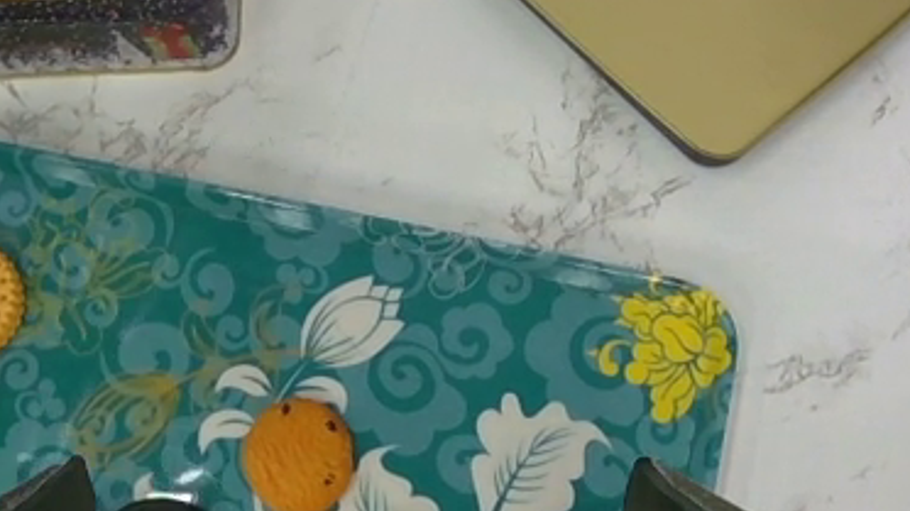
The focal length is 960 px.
Question: is the teal tray at (502, 377) to the right of the robot's gripper?
Answer: yes

Question: From the viewpoint of the camera, is the round orange cookie at (302, 441) to the right or left of the teal tray at (502, 377)?
Answer: left

Question: Does a forward move of 20cm take the gripper's fingertips past the teal tray at (502, 377)?
Answer: yes

